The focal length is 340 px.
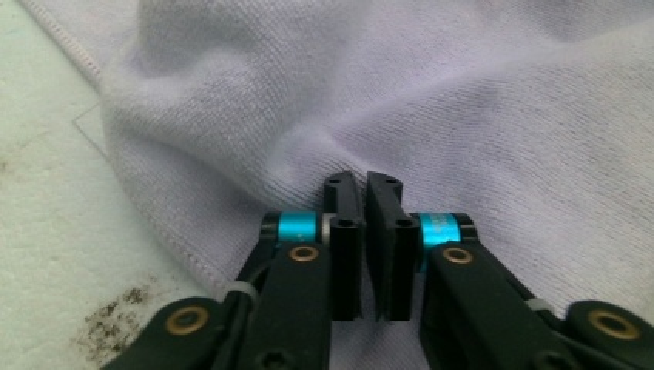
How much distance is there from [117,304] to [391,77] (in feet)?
0.39

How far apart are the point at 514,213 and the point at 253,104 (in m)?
0.08

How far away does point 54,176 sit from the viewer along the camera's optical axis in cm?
11.5

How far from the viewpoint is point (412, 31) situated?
0.14m

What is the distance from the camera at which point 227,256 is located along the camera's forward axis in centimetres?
8.8

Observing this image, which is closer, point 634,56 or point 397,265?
point 397,265

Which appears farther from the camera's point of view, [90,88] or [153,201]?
[90,88]

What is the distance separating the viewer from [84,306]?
9.8 cm

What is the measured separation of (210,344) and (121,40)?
14.2 cm

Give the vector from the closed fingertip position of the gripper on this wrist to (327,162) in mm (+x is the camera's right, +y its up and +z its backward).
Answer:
(-9, 14, 17)

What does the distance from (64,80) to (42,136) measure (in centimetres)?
2.6

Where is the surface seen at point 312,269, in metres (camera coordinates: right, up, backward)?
(-0.003, -0.016, -0.065)

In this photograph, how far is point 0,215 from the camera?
10.8 centimetres

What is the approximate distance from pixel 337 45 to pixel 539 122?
78mm

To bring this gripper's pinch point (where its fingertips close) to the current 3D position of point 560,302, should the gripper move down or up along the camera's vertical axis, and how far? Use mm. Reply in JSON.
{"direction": "down", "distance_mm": 24}

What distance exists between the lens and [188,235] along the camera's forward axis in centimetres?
8.8

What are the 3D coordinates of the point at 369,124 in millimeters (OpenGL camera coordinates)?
(14, 20, -109)

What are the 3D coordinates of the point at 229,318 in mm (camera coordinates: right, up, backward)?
(-17, -23, -57)

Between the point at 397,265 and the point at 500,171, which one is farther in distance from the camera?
the point at 500,171

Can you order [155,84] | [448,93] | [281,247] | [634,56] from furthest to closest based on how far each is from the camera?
1. [634,56]
2. [448,93]
3. [155,84]
4. [281,247]

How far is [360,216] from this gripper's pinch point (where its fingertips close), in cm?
3.3

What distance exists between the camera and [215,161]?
8.9 cm

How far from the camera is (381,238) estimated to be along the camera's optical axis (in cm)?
8.0

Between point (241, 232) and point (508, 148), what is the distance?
90 mm

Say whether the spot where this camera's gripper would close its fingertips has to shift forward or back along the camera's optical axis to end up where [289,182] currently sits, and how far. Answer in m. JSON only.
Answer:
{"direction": "back", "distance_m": 0.021}

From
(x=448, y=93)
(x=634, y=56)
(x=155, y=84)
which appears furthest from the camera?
(x=634, y=56)

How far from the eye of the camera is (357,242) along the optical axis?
2.99 inches
